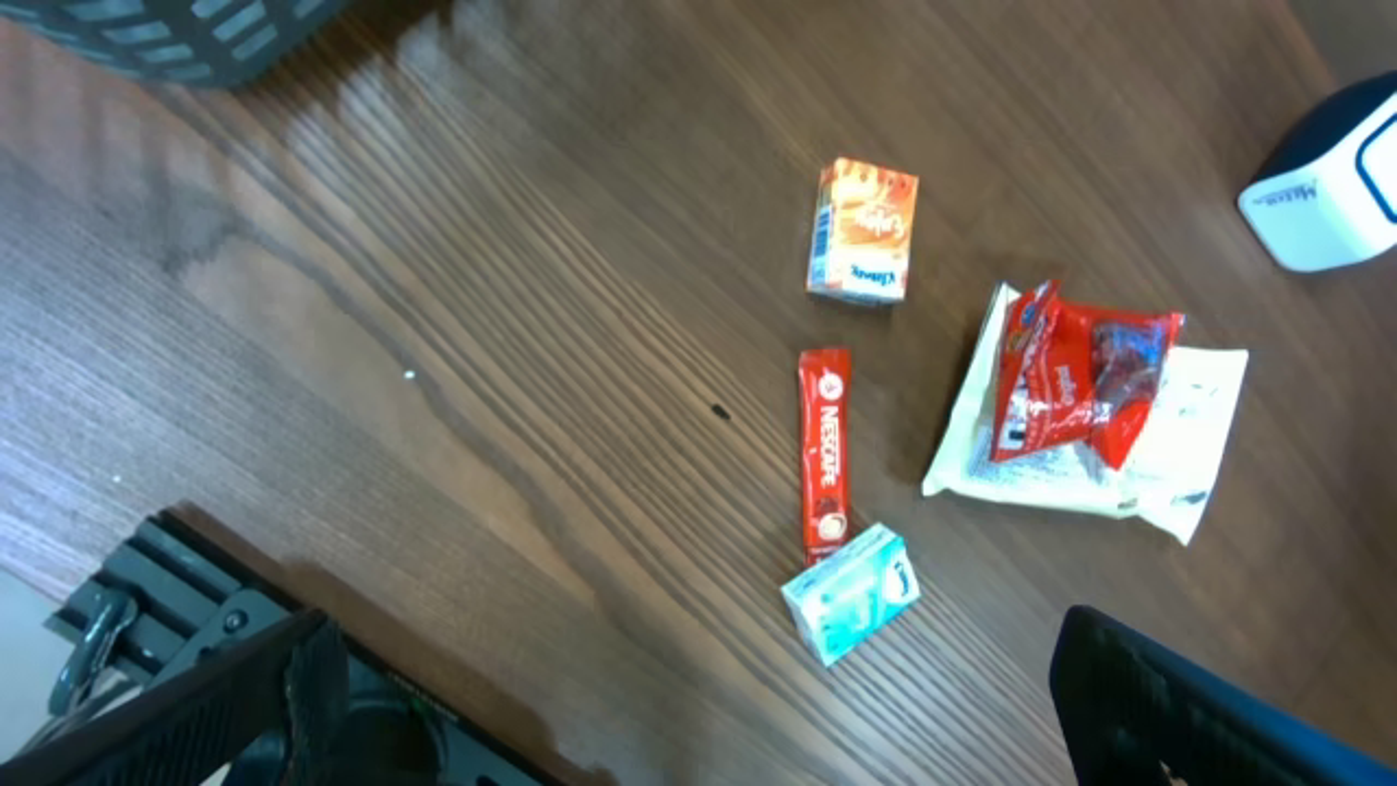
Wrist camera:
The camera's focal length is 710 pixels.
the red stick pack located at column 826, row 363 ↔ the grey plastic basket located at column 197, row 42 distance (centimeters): 32
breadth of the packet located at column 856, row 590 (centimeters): 5
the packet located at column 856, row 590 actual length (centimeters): 8
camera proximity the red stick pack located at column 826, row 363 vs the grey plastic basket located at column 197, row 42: grey plastic basket
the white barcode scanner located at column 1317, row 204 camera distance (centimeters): 48
